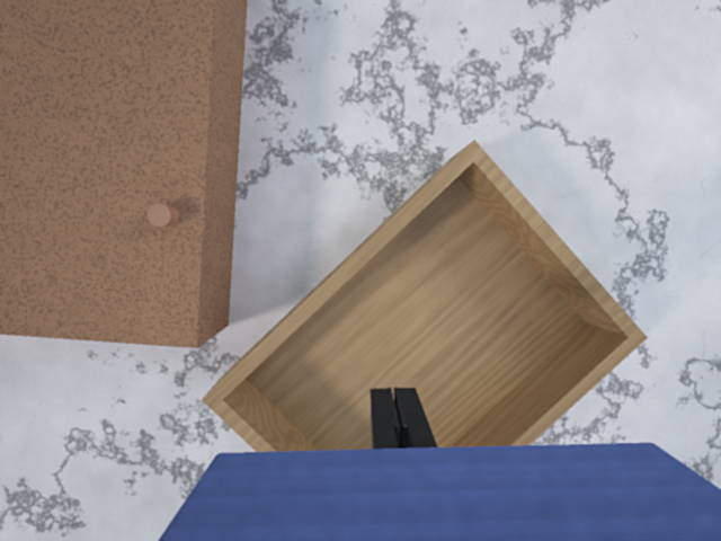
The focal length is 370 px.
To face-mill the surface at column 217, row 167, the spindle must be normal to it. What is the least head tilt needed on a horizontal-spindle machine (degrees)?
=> Approximately 0°
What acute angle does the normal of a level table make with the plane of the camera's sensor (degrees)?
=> Approximately 85°
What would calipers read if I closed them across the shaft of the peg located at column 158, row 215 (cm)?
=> Approximately 1 centimetre
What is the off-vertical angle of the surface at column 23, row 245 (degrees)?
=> Approximately 90°
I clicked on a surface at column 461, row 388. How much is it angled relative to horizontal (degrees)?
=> Approximately 0°
